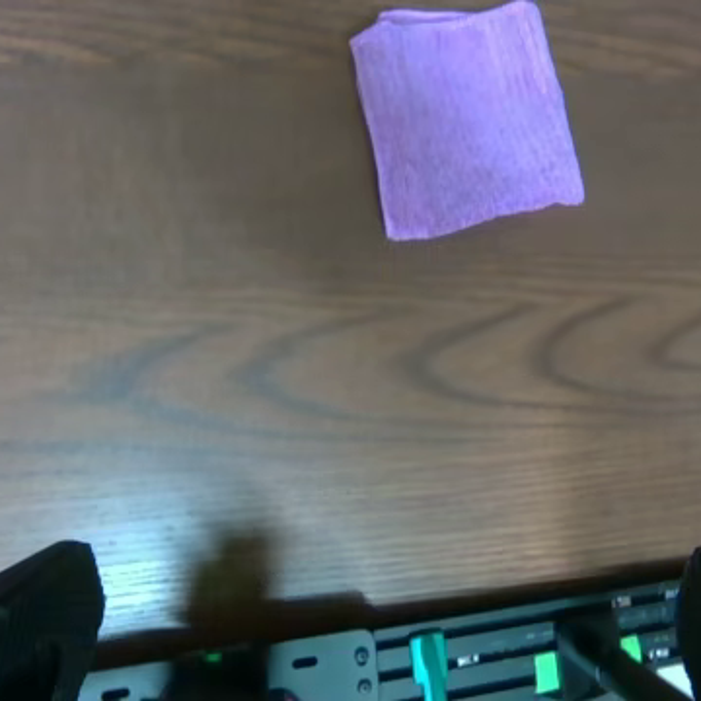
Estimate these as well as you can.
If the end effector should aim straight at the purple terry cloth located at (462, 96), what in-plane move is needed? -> Right: 55 mm, up: 38 mm.
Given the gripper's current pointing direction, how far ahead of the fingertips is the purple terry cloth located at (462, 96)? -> Approximately 405 mm.
